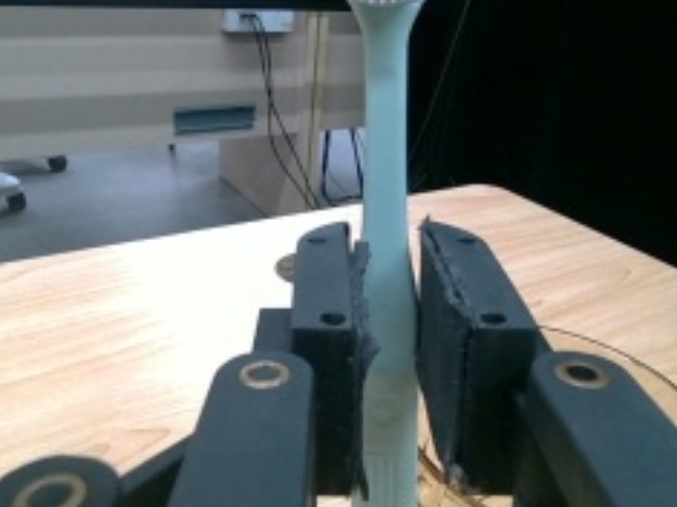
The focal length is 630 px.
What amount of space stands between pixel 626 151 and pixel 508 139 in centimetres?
36.6

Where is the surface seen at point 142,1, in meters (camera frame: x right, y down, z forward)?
(-0.339, -0.436, 1.063)

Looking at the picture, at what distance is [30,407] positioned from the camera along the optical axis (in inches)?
10.93

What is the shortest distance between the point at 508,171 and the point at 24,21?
1.21 metres

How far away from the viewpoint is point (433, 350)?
0.298ft

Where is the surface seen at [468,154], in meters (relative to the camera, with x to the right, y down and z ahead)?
(0.348, -0.267, 1.685)

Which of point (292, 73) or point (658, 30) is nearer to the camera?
point (658, 30)

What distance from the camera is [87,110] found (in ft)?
4.61

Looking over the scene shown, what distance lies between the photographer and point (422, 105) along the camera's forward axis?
1.56m

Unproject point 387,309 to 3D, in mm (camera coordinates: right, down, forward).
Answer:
(8, 9, 100)

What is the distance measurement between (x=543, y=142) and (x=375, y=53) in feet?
5.09

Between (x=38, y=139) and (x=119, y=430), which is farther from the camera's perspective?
(x=38, y=139)

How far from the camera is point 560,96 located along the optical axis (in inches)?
57.96

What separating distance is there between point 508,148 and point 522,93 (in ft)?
0.50

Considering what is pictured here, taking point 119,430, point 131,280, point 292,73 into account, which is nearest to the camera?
point 119,430

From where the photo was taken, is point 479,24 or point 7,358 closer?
point 7,358

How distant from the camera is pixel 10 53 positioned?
4.163ft

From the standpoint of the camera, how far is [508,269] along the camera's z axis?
0.44m

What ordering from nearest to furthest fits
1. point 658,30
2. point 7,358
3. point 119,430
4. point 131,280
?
point 119,430, point 7,358, point 131,280, point 658,30

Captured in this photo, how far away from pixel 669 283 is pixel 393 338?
0.41 meters

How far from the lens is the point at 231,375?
2.81 inches

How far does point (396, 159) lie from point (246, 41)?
1525 millimetres

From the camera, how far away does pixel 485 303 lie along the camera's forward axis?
82mm
